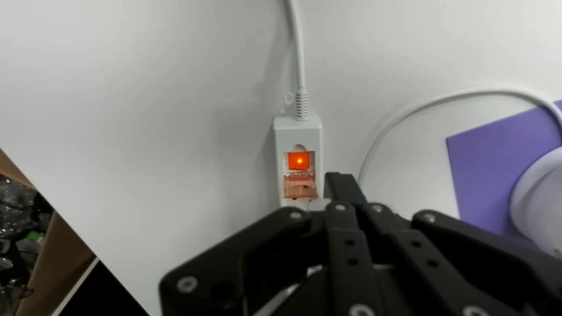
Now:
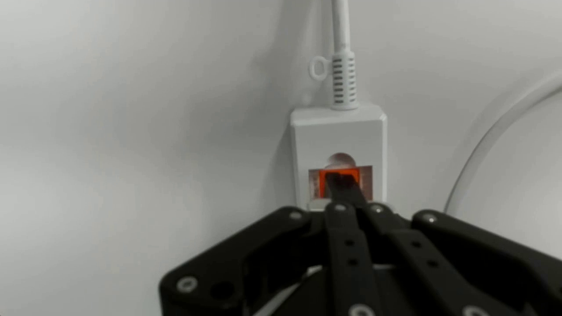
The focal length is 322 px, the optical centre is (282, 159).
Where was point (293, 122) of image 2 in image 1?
[274, 127]
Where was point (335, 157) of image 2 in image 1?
[296, 146]
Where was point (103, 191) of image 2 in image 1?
[157, 162]
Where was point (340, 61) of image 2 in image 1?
[299, 95]
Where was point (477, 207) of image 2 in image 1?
[375, 174]
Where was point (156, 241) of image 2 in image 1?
[189, 192]
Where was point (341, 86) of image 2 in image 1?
[300, 108]
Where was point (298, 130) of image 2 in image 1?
[277, 132]
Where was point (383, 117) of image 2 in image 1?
[320, 127]
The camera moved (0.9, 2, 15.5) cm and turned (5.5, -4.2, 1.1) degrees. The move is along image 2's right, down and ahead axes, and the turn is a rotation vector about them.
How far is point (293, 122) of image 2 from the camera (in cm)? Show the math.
In image 1: (274, 127)
Lens distortion: small
With the camera's turn undone = (274, 127) rotated by (-5.5, 4.2, -1.1) degrees = (297, 158)
Shift in y = 158 - 122 = 36 px
Pixels from centre = 158 - 159 = -1 px
Depth = (focal length * move down - pixels from centre * move ahead) / shift = (322 * 2 - (-1) * 15.5) / 36 = (644 - (-15.5)) / 36 = 659.5 / 36 = 18.3 cm
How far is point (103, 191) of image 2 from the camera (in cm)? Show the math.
In image 1: (157, 162)
Lens distortion: small
With the camera's turn undone = (157, 162) rotated by (-5.5, 4.2, -1.1) degrees = (183, 195)
Shift in x = 183 - 103 = 80 px
Pixels from centre = 183 - 282 = -99 px
Depth = (focal length * move right - pixels from centre * move ahead) / shift = (322 * 0.9 - (-99) * 15.5) / 80 = (289.8 - (-1534.5)) / 80 = 1824.3 / 80 = 22.8 cm
